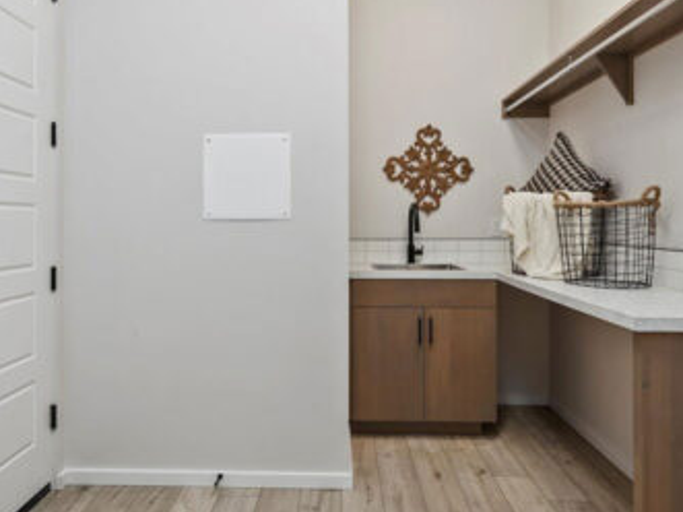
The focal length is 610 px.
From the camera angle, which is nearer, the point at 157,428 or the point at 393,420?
the point at 157,428

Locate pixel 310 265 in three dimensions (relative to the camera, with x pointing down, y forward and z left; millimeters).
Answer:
(38, 2675, 137)

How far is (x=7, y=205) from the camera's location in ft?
7.29

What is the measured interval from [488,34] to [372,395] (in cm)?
233

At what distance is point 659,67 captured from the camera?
2534 mm

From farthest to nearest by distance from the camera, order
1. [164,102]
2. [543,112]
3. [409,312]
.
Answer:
1. [543,112]
2. [409,312]
3. [164,102]

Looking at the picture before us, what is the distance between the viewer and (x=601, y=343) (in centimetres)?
316

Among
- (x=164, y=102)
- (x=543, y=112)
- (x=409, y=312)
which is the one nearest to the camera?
(x=164, y=102)

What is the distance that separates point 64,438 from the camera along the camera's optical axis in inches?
106

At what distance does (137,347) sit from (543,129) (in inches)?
108

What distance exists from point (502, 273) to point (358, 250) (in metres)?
1.01

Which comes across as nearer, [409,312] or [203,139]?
[203,139]

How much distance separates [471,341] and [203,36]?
2011 mm

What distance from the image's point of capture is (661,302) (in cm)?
198

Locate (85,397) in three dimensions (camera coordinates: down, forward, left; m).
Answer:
(0.62, 2.69, 1.13)

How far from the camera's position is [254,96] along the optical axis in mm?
2640

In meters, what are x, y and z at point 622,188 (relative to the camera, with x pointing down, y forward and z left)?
(-0.32, 2.92, -1.31)

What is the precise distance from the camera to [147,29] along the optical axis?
103 inches

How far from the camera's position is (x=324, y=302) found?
268cm

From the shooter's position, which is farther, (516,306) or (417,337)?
(516,306)

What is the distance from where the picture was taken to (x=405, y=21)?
12.6ft

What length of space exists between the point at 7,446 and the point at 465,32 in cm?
332

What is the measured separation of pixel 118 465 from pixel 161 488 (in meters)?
0.22
